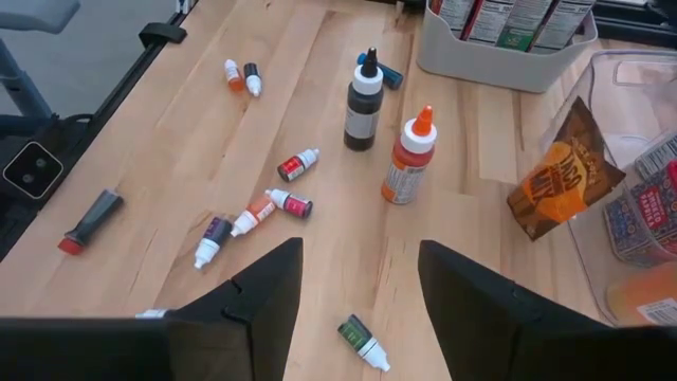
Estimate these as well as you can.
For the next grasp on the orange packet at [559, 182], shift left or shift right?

right

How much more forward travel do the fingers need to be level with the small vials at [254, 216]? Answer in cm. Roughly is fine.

20 cm

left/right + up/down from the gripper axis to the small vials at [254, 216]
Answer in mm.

87 mm left; 78 mm down

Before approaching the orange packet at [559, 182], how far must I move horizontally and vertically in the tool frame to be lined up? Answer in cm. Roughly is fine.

18 cm right; 4 cm down

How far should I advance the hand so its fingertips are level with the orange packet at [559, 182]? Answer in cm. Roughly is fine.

18 cm

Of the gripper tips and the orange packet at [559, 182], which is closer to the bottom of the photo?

the gripper tips

